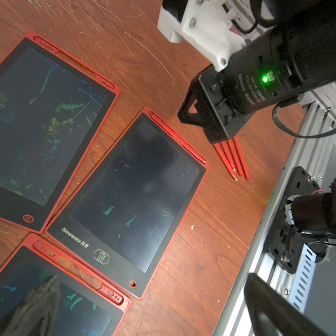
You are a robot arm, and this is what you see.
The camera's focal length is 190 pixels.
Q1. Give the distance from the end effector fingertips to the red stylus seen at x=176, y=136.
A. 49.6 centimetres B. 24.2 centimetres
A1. B

